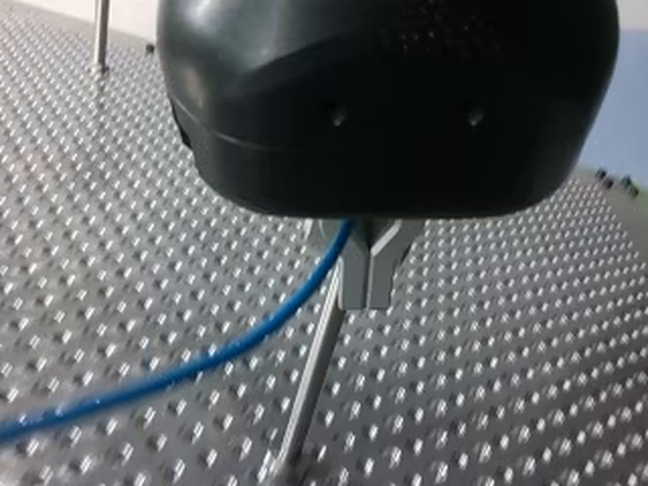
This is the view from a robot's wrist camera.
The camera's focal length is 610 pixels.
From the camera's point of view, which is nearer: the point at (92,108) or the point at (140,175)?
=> The point at (140,175).
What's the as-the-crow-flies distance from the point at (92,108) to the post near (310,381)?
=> 38.3 cm.
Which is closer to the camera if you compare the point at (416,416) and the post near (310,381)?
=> The post near (310,381).
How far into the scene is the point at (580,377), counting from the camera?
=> 34.1 cm.
